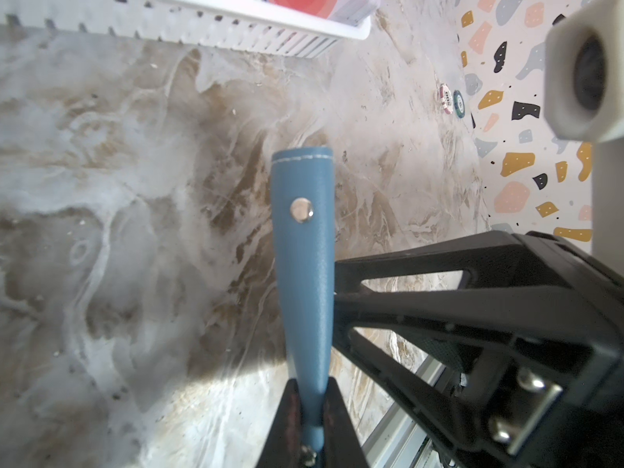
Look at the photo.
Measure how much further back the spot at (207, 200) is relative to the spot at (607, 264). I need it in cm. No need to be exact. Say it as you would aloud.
Four centimetres

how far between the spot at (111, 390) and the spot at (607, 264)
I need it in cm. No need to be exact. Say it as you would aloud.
Nineteen centimetres

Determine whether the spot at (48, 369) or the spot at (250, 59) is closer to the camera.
The spot at (48, 369)

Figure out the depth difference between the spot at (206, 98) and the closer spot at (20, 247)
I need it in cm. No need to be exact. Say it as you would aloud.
Five centimetres

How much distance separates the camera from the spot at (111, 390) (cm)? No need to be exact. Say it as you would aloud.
Ten centimetres

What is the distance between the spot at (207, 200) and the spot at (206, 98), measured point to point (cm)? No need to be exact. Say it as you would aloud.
Five centimetres

